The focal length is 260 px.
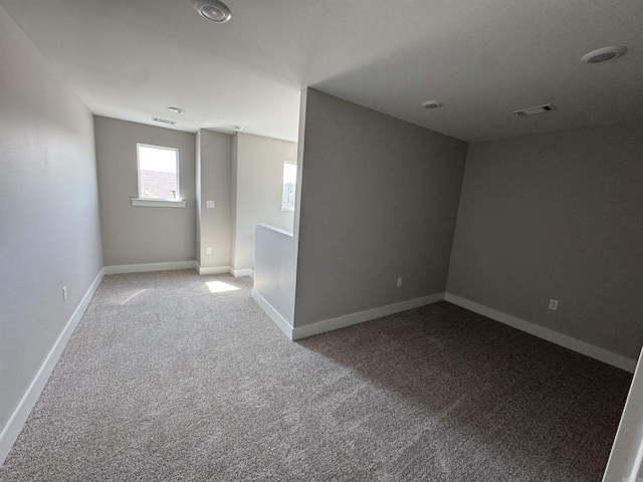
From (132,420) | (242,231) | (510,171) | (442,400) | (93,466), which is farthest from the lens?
(242,231)

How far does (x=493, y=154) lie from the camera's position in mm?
3311

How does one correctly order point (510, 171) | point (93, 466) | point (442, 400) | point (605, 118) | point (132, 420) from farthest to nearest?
point (510, 171) → point (605, 118) → point (442, 400) → point (132, 420) → point (93, 466)

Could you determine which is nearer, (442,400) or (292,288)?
(442,400)

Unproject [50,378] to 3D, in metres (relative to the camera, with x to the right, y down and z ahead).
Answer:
(-1.92, 0.97, 1.84)

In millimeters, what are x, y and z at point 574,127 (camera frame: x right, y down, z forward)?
(2567, -1158, 2637)

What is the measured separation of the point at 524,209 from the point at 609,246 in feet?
2.60

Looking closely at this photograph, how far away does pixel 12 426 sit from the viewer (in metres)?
1.38

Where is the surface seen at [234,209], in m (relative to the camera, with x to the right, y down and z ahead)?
(-1.43, -0.52, 4.27)

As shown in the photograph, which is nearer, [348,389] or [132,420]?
[132,420]

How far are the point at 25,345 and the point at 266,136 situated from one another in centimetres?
360

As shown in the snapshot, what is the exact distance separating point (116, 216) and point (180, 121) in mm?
1800

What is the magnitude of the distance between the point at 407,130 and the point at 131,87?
9.29ft

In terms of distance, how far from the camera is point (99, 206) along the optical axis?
12.5ft

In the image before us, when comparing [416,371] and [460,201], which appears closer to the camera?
[416,371]

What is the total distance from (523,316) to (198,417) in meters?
3.51

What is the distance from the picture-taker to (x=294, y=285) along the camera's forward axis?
2492 mm

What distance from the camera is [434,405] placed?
6.02 ft

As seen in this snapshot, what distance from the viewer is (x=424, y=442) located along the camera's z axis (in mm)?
1544

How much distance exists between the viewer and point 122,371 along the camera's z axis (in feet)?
6.46

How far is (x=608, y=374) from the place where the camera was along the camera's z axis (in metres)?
2.34

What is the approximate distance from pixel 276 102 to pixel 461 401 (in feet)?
10.0

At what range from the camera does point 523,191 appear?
305 centimetres
